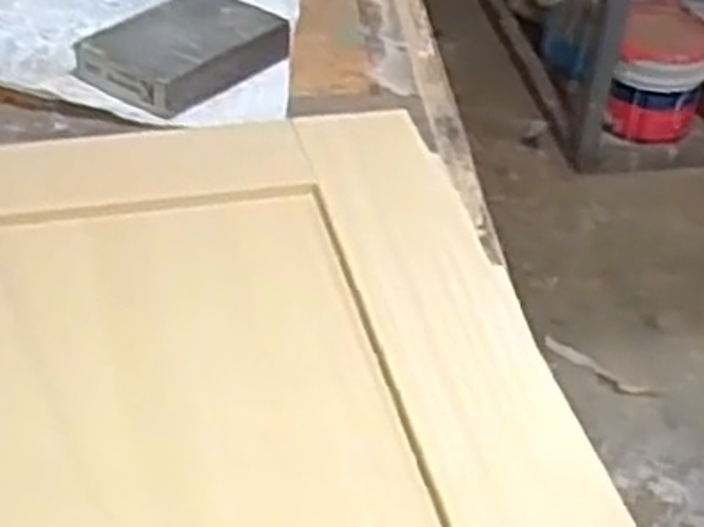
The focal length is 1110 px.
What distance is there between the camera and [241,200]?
425 millimetres

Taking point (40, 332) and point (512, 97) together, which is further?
point (512, 97)

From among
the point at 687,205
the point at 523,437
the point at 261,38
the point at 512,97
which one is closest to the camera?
the point at 523,437

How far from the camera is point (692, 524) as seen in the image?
1.489 meters

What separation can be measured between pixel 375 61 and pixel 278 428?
353 mm

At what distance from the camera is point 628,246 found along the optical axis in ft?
6.419

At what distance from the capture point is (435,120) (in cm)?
60.4

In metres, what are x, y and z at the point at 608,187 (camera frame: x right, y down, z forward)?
(0.479, -0.141, 2.082)

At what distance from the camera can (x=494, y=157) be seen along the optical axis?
216.2 centimetres

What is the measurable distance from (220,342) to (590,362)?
1398 millimetres

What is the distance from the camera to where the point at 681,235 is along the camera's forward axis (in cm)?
199.9

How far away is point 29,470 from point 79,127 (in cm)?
28.6

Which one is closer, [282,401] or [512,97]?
[282,401]

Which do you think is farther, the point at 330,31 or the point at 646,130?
the point at 646,130

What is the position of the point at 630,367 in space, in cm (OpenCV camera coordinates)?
(42.5, 16.0, 170.0)

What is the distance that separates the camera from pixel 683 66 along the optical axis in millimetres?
2102

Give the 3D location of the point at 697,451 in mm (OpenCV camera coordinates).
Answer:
(481, 262, 1545)

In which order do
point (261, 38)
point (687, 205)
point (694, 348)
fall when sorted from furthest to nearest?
point (687, 205) > point (694, 348) > point (261, 38)

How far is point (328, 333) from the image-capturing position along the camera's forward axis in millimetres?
367

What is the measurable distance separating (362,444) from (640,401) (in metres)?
1.371

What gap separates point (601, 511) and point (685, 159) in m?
1.933

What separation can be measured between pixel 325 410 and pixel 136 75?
287 millimetres

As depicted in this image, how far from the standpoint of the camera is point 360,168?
0.444 m
